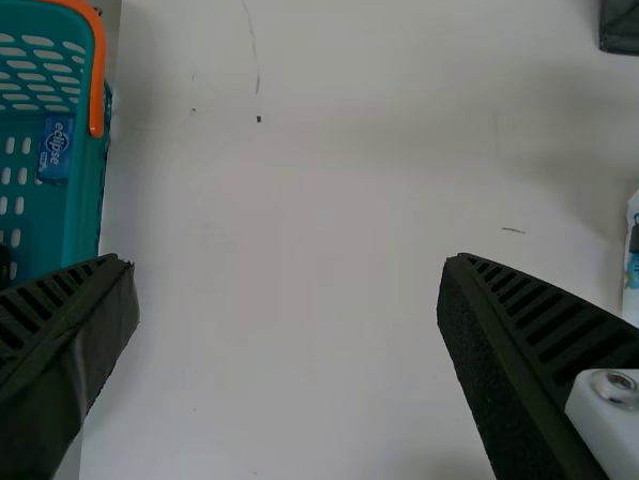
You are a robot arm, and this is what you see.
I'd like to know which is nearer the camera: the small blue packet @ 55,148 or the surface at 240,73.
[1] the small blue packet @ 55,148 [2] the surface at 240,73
[2] the surface at 240,73
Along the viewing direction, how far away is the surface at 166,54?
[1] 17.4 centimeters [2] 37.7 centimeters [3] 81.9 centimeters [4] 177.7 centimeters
[2] 37.7 centimeters
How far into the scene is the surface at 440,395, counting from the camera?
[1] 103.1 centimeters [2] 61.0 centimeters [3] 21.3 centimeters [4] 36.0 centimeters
[4] 36.0 centimeters
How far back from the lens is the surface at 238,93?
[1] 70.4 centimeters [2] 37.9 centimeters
[2] 37.9 centimeters
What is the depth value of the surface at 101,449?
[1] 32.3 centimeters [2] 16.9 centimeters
[1] 32.3 centimeters
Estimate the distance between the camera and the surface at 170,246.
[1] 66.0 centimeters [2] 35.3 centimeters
[2] 35.3 centimeters
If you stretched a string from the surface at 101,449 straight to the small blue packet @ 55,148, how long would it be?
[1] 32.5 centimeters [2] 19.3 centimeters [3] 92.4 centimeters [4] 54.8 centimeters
[1] 32.5 centimeters
